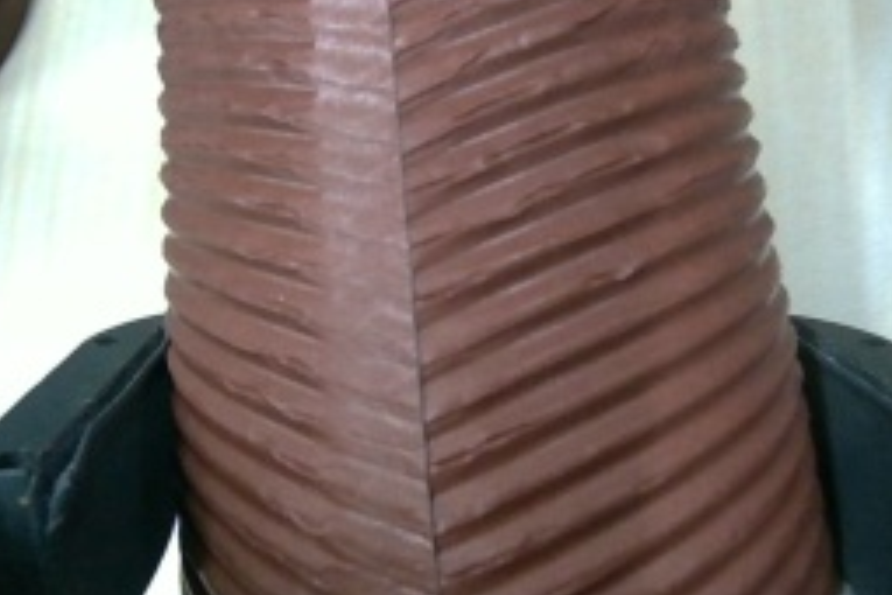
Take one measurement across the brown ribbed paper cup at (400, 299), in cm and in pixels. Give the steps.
Actual span ≈ 5.8 cm
Edge pixels: (174, 309), (779, 284)
Span in the image = √((779 − 174)² + (309 − 284)²) = 606 px
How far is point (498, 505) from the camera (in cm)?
5.9
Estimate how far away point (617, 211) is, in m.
0.062
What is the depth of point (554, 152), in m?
0.060
